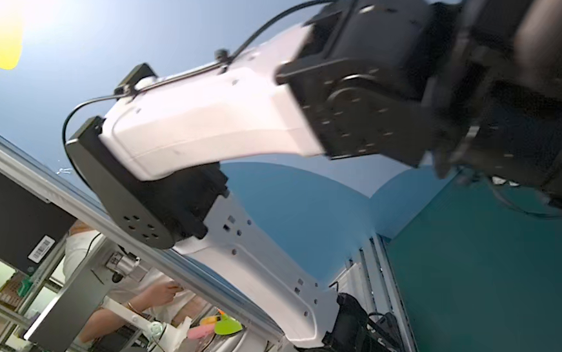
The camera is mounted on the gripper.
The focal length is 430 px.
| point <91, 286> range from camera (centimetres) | 105.8 |
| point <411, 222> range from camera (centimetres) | 75.2 |
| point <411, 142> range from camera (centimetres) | 21.4 |
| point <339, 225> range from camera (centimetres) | 83.9 |
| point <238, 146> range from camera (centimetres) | 28.7 |
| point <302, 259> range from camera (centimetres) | 87.3 |
